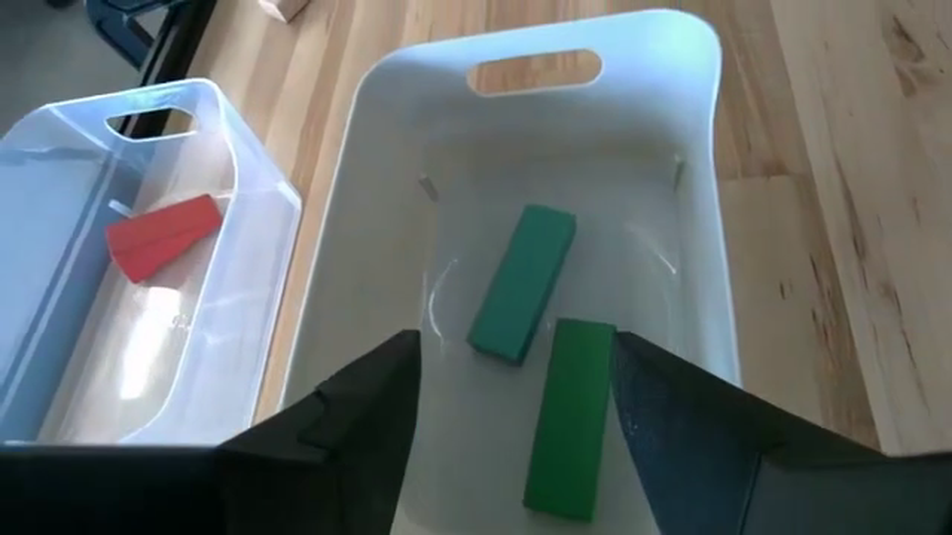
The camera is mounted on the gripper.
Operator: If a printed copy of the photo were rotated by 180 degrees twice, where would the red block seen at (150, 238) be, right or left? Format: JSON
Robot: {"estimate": "left"}
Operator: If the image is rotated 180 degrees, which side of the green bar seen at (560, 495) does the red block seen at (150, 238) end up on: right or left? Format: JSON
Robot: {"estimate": "right"}
